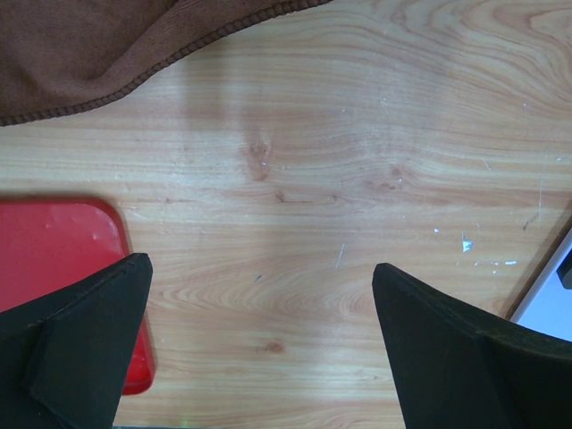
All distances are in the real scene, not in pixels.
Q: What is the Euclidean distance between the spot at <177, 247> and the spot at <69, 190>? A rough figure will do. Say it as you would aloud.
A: eight centimetres
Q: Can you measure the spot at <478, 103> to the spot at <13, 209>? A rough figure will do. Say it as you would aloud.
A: thirty-one centimetres
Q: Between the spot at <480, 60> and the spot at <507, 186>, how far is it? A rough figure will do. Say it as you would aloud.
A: nine centimetres
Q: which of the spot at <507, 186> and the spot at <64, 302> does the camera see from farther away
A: the spot at <507, 186>
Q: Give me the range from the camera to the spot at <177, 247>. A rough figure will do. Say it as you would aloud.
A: twenty-eight centimetres
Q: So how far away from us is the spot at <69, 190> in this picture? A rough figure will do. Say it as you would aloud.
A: twenty-five centimetres
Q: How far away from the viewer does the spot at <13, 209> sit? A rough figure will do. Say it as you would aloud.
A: twenty-five centimetres
